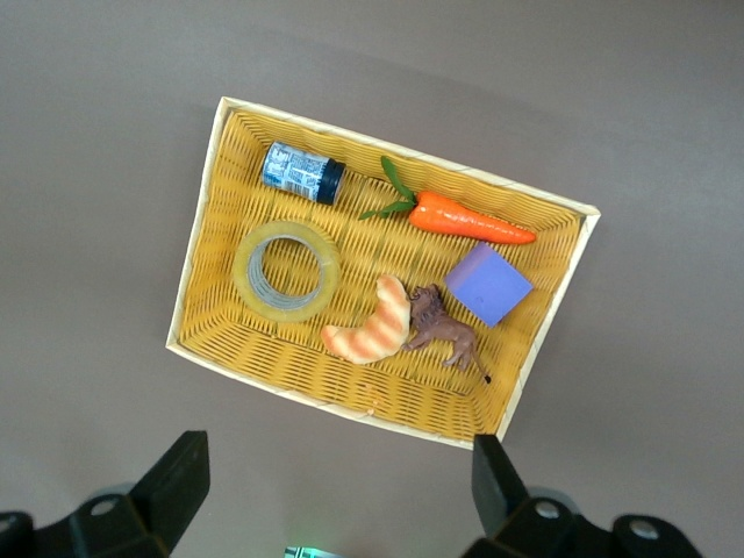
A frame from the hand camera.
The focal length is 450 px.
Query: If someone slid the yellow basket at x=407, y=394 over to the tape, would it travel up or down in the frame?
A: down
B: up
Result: B
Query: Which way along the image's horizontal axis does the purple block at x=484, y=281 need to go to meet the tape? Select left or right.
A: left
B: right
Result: A
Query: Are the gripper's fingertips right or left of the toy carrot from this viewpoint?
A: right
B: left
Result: B
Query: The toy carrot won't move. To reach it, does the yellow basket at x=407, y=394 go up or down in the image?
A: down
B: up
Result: B
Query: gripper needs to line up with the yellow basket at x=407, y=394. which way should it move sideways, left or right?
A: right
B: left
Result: A
